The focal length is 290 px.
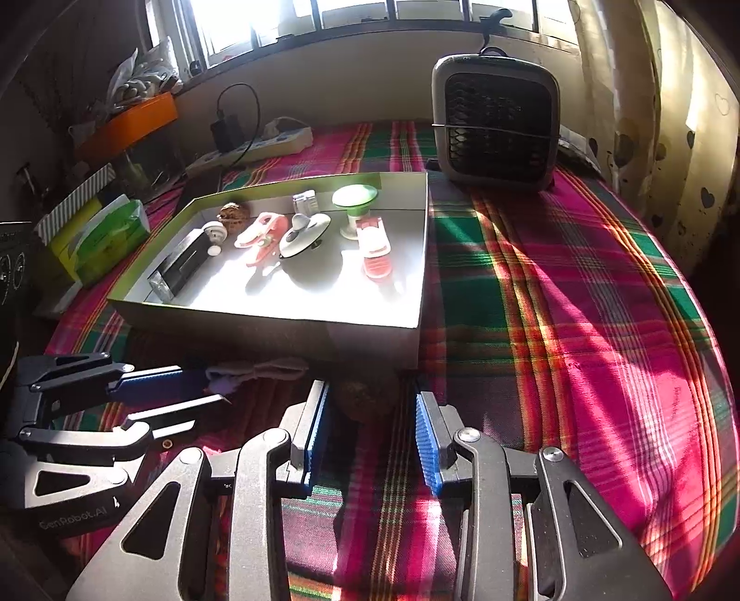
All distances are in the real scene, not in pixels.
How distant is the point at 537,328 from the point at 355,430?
0.112m

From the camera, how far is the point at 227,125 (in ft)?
1.236

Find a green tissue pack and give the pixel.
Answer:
(97, 241)

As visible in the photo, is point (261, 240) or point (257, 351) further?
point (261, 240)

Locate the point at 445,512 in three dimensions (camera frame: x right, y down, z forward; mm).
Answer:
(31, 82, 91)

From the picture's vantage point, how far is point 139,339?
6.93 inches

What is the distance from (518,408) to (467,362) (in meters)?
0.035

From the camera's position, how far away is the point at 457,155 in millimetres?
223

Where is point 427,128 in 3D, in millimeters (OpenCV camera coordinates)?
(101, -309, 407)

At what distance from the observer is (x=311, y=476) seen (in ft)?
0.226

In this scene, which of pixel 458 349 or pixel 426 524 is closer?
pixel 426 524

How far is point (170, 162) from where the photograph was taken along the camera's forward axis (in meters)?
0.485

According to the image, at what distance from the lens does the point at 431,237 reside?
20.2 cm

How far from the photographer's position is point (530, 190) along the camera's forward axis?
0.220 meters

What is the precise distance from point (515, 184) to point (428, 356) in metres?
0.193

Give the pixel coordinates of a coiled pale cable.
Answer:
(259, 370)

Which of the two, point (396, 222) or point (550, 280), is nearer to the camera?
point (550, 280)

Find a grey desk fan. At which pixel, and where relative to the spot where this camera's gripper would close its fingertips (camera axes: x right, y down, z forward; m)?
(497, 127), offset (0.110, -0.193, 0.060)

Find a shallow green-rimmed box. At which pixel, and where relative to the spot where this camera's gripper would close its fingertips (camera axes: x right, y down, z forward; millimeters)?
(278,319), offset (-41, -32, -8)

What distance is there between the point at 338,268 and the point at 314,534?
0.515 feet

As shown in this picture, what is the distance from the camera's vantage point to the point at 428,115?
0.450 meters

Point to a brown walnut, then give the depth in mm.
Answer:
[366,398], 110 mm
